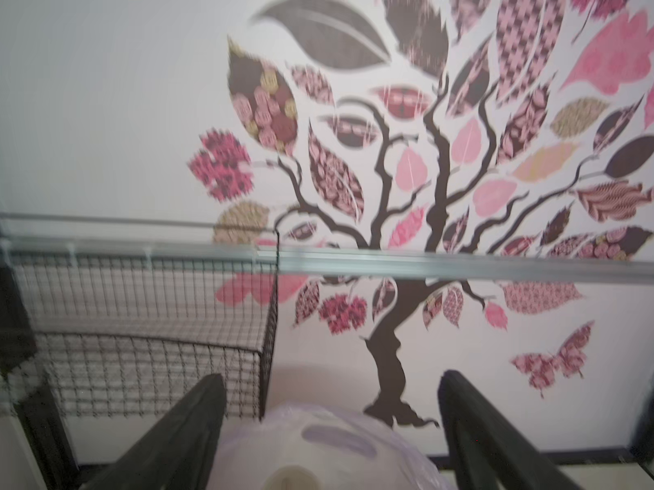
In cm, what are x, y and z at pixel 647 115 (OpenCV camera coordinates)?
(45.4, -17.2, 37.5)

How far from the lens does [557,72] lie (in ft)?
1.128

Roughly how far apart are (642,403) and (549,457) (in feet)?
0.804

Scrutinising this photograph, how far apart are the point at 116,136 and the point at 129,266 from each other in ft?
0.503

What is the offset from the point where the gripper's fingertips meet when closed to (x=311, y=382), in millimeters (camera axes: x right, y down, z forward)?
(-29, 193, 427)

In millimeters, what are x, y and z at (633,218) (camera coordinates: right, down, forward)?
(503, -41, 441)

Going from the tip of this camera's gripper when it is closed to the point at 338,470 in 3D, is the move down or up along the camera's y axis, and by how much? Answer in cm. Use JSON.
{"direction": "down", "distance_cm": 20.8}

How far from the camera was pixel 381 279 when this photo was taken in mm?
453

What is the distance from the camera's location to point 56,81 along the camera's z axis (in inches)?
11.98

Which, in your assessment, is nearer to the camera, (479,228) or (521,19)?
(521,19)

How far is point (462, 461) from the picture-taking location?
0.273ft

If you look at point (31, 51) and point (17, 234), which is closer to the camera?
point (31, 51)

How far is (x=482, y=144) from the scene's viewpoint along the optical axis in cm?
37.4

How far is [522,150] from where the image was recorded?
1.253 feet

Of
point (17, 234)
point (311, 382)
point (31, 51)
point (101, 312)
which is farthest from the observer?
point (311, 382)

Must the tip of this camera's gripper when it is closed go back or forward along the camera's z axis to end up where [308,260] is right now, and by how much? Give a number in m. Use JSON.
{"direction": "forward", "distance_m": 0.301}

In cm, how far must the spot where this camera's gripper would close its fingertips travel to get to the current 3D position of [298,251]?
30.8

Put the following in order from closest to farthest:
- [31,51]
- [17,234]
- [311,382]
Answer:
[31,51] → [17,234] → [311,382]

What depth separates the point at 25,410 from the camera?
438mm

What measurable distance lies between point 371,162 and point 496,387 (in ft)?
1.711

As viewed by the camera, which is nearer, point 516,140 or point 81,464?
point 516,140

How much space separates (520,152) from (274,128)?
1.138ft

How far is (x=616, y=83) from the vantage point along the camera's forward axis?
35.5 cm

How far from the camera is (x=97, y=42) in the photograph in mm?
294

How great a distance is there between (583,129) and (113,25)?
1.980 feet

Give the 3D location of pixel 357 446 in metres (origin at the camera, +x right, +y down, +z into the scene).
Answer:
(0.035, 0.217, 0.325)

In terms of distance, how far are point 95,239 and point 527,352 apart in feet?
2.485
